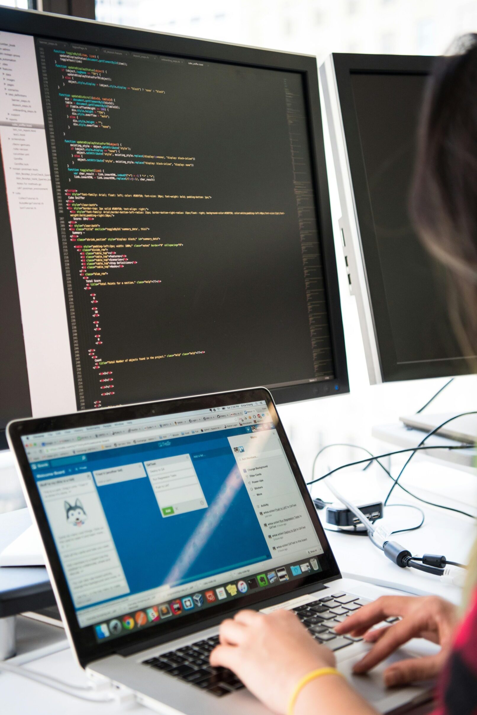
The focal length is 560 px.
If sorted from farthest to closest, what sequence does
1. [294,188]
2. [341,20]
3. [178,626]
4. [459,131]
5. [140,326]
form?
[341,20]
[294,188]
[140,326]
[178,626]
[459,131]

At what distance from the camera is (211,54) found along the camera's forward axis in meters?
0.77

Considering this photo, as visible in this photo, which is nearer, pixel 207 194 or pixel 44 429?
pixel 44 429

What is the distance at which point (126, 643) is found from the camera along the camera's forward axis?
1.58 ft

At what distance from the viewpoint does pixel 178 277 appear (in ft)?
2.38

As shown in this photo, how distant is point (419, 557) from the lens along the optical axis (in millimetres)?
704

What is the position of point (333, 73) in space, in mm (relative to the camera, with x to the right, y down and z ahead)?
(145, -431, 855)

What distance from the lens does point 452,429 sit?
96 centimetres

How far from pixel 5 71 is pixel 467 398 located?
5.43ft

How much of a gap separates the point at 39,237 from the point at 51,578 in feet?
1.23

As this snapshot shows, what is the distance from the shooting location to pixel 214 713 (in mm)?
392

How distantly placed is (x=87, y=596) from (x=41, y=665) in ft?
0.40

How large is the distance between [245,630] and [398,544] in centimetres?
34

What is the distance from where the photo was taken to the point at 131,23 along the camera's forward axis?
5.00 ft

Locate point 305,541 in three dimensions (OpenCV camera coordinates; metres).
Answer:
(0.07, 0.20, 0.60)

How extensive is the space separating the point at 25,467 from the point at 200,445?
0.18 m

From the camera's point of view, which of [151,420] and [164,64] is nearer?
[151,420]

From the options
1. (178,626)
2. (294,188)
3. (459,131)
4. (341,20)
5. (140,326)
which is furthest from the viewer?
(341,20)

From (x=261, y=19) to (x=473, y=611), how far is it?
1886 mm

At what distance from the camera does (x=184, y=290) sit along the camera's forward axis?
73 centimetres

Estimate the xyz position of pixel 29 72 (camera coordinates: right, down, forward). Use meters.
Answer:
(-0.24, -0.33, 0.66)

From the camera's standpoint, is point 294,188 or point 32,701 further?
point 294,188

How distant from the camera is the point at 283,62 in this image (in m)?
0.83
